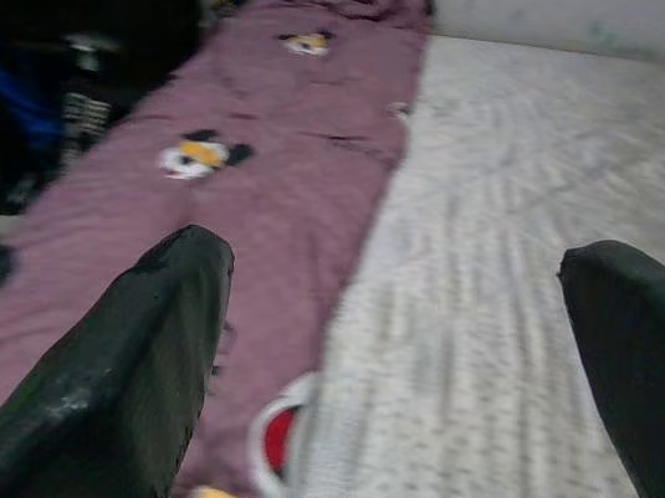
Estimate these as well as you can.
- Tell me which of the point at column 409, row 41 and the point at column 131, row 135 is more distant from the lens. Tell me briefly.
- Farther: the point at column 409, row 41
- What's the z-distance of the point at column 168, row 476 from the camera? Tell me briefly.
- 0.078 meters from the camera.
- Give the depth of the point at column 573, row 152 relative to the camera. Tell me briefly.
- 0.809 meters, roughly.
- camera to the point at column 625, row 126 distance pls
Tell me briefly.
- Estimated at 0.887 meters.
